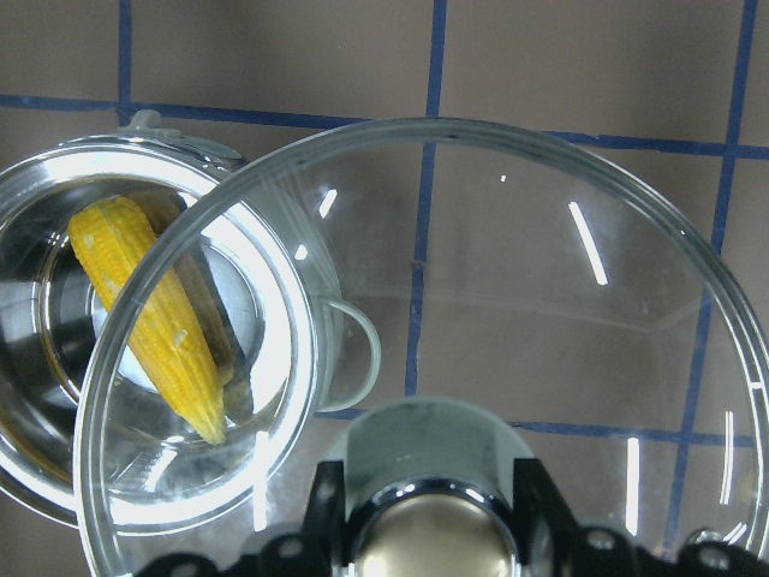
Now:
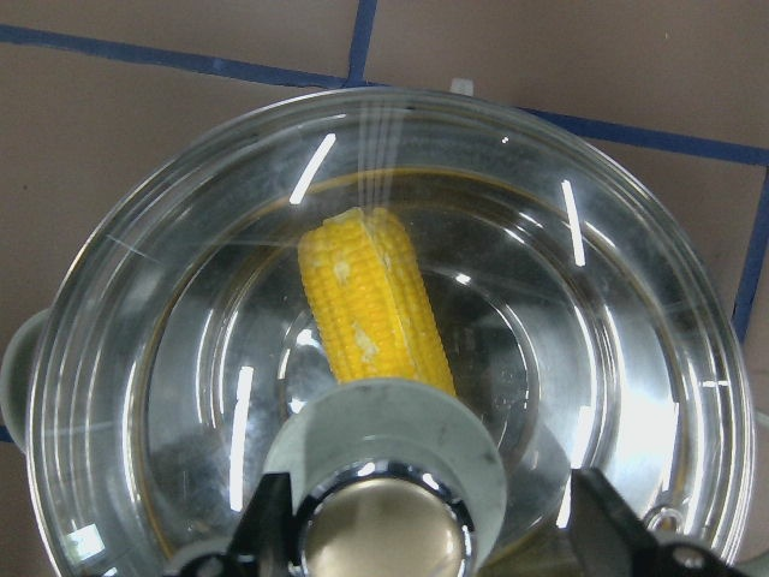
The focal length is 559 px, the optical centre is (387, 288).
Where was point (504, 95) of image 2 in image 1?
[232, 102]
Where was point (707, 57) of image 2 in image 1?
[370, 60]
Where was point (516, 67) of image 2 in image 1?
[237, 81]
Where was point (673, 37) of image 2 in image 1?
[345, 48]
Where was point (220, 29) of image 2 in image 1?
[24, 75]
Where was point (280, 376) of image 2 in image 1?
[87, 316]
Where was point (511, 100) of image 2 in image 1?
[237, 105]
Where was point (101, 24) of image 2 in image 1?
out of view
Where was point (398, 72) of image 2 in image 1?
[155, 93]
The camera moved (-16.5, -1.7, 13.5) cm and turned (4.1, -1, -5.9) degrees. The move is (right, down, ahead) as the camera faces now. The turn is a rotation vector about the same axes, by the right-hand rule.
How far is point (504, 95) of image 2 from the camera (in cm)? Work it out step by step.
In image 1: (232, 102)
Lens distortion: small
Without the rotation = (232, 102) rotated by (-4.1, 1, 5.9) degrees = (263, 132)
Disparity in x = 263 - 504 = -241 px
Pixels from centre = 263 - 387 = -124 px
Depth = (focal length × move right - pixels from centre × move ahead) / disparity = (559 × (-16.5) - (-124) × 13.5) / (-241) = (-9223.5 - (-1674)) / (-241) = -7549.5 / (-241) = 31.3 cm
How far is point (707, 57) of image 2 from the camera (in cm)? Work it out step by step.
In image 1: (370, 60)
Lens distortion: small
Without the rotation = (370, 60) rotated by (-4.1, 1, 5.9) degrees = (401, 105)
Disparity in x = 401 - 707 = -306 px
Pixels from centre = 401 - 387 = 14 px
Depth = (focal length × move right - pixels from centre × move ahead) / disparity = (559 × (-16.5) - 14 × 13.5) / (-306) = (-9223.5 - 189) / (-306) = -9412.5 / (-306) = 30.8 cm
